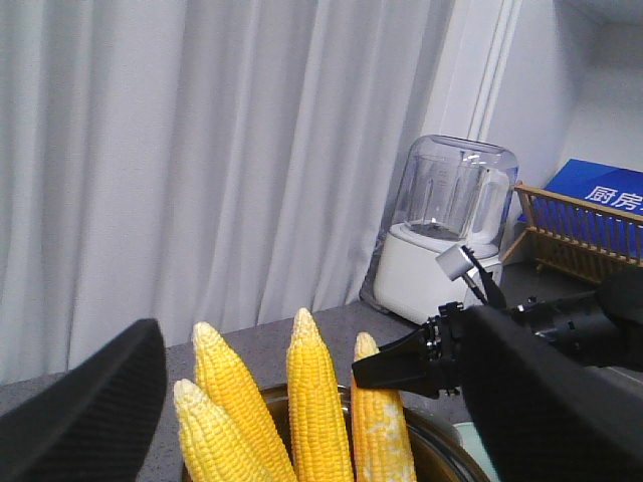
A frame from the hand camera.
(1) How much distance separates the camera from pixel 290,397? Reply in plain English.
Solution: The camera is separated from pixel 290,397 by 436 mm.
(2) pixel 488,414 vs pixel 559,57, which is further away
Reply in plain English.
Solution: Of pixel 488,414 and pixel 559,57, the more remote from the camera is pixel 559,57.
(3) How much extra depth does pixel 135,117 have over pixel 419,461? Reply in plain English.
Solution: The difference in camera distance, pixel 135,117 minus pixel 419,461, is 172 mm.
